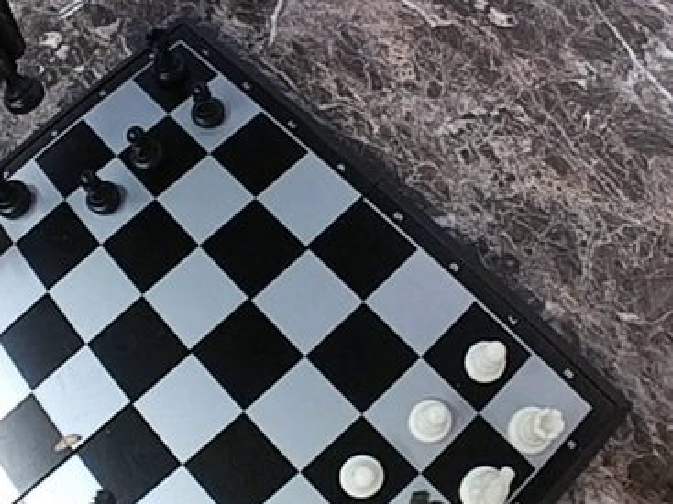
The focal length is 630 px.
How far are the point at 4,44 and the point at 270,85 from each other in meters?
0.124

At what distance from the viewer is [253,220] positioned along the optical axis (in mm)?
262

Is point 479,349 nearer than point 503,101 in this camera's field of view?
Yes

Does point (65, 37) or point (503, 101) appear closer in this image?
point (503, 101)

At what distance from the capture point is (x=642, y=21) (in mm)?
318

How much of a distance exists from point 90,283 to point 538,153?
21.3 cm

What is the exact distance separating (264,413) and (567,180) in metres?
0.172

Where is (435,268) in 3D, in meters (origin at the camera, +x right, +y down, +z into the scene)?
(0.040, 0.007, 0.252)

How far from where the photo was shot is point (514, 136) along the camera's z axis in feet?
0.958

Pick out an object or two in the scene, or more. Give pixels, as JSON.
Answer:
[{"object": "tiny black plastic chessman", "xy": [22, 92]}]

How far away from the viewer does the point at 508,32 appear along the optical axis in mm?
315

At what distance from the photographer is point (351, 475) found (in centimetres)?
21.9

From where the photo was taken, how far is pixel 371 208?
26.3cm

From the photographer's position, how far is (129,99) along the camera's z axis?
0.287m

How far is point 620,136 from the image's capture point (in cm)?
29.1

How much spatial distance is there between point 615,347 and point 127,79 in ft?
0.856

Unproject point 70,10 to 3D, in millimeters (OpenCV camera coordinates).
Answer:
(-158, -146, 335)
